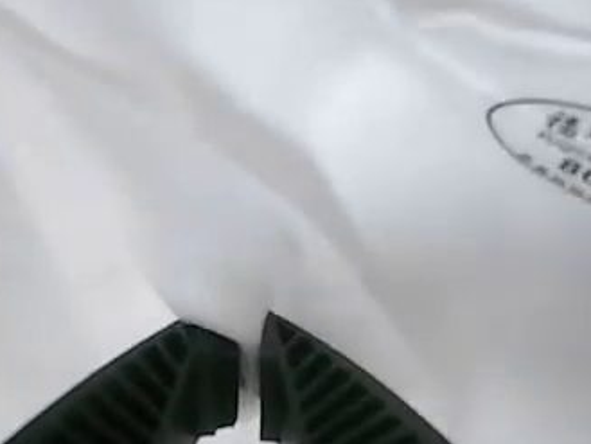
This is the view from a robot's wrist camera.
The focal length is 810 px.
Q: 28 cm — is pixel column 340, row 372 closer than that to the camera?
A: Yes
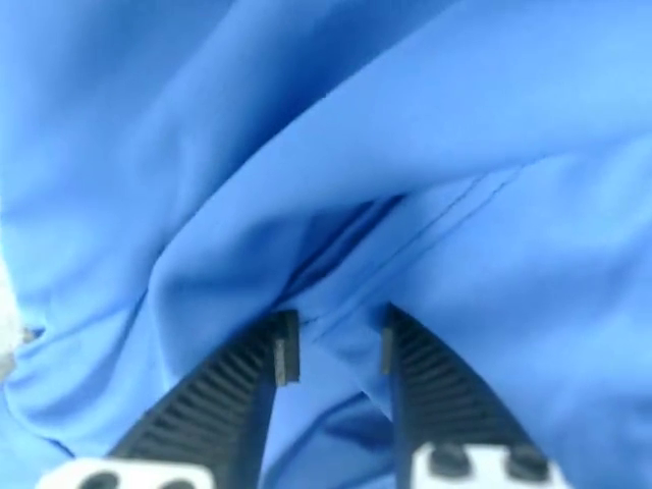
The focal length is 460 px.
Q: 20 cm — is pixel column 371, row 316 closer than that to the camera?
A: Yes
